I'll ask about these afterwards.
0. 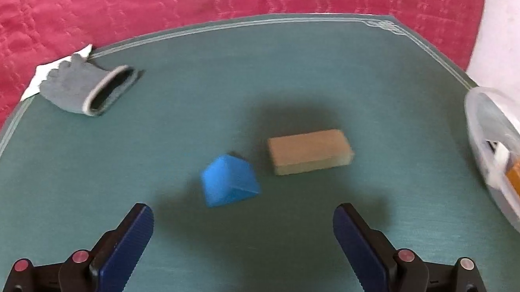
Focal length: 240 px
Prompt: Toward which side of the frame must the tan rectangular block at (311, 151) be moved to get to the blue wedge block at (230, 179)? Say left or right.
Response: Left.

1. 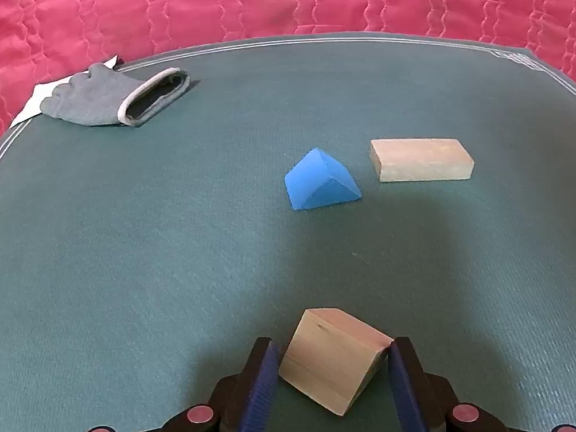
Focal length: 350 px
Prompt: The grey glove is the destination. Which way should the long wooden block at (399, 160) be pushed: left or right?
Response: Left.

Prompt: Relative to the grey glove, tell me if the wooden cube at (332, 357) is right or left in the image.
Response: Right.

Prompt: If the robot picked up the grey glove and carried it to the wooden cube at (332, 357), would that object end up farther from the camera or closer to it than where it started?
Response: Closer.

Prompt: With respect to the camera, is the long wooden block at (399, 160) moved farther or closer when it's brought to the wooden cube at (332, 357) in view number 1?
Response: Closer.

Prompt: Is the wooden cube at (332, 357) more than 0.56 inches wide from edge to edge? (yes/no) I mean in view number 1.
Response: Yes.

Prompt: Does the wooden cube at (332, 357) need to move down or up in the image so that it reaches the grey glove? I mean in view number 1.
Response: Up.

